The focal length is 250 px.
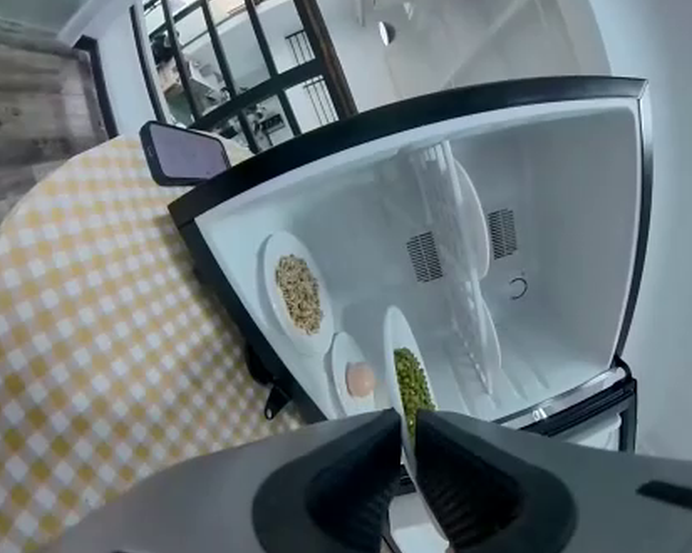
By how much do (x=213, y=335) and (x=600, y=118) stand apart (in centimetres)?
45.9

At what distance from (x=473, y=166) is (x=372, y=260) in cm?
22.4

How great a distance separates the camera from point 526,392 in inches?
11.40

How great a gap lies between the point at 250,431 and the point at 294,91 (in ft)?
3.465

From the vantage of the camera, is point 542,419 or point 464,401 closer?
point 542,419

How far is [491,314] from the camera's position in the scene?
1.448 ft

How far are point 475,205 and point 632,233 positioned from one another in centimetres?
19.5

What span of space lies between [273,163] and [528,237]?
0.422 metres

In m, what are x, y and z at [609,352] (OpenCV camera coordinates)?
(0.378, 0.114, 0.237)

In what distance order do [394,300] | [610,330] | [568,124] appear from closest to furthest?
[568,124], [610,330], [394,300]

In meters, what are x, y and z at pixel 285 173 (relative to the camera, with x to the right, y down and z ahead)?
(-0.046, -0.075, 0.182)

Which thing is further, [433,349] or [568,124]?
[433,349]

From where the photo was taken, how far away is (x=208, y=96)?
0.882 metres

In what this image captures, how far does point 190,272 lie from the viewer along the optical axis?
25.4cm

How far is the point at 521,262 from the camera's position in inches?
15.60

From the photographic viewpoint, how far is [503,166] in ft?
1.088

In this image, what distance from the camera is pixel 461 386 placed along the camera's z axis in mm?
358

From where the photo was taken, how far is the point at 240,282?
23.2cm

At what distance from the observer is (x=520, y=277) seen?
16.10 inches

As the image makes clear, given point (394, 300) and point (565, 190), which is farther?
point (394, 300)

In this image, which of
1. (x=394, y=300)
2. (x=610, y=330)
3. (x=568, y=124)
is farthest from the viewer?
(x=394, y=300)

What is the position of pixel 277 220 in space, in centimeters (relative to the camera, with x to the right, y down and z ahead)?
(-8.6, -6.9, 31.4)

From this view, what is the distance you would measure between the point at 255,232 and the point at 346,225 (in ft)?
0.570
